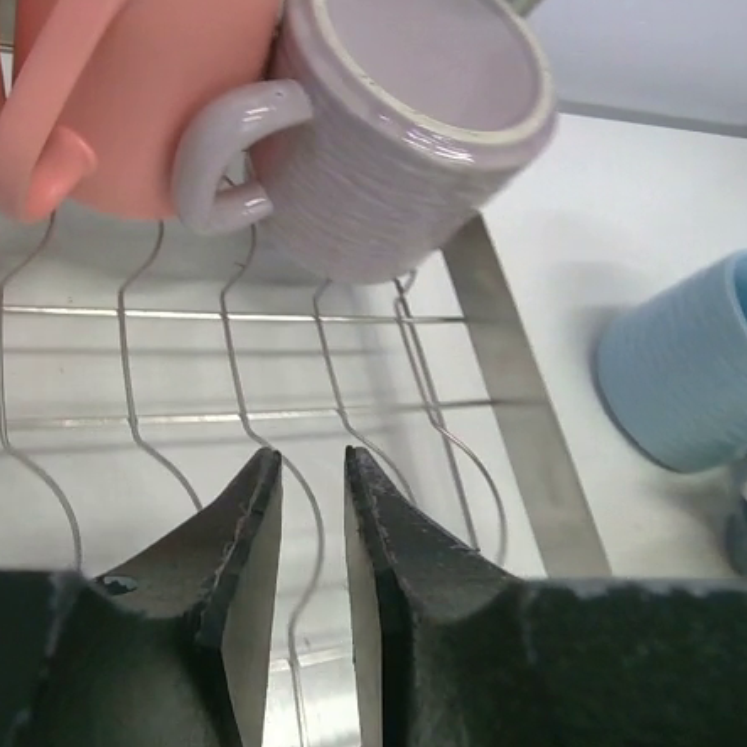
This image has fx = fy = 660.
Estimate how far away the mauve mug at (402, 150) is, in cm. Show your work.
Actual size ≈ 8.3 cm
Edge pixels: (274, 61), (480, 205)
Size in pixels = √((480 − 274)² + (205 − 61)²) = 251 px
Distance from the camera = focal length × actual size ÷ size in pixels = 660 × 8.3 ÷ 251 = 21.8 cm
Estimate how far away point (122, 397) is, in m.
0.26
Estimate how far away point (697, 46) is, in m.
0.51
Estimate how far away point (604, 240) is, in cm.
44.3
